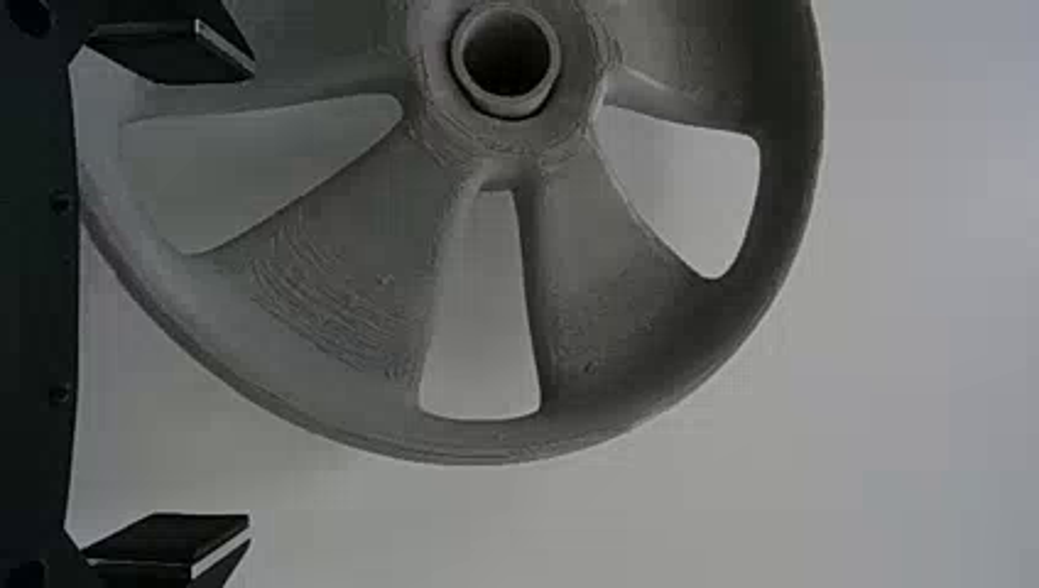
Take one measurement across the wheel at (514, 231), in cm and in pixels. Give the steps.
Real size ≈ 24.5 cm
Endpoints: (91, 231), (802, 231)
Apparent size = 802 - 91 = 711 px
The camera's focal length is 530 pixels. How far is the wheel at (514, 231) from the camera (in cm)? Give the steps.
Depth = focal length * real size / apparent size = 530 * 24.5 / 711 = 18.3 cm
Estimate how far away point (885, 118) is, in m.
0.334
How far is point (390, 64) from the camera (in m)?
0.181
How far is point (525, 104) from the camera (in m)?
0.185
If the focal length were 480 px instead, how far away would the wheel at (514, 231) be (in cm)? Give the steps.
Depth = focal length * real size / apparent size = 480 * 24.5 / 711 = 16.5 cm
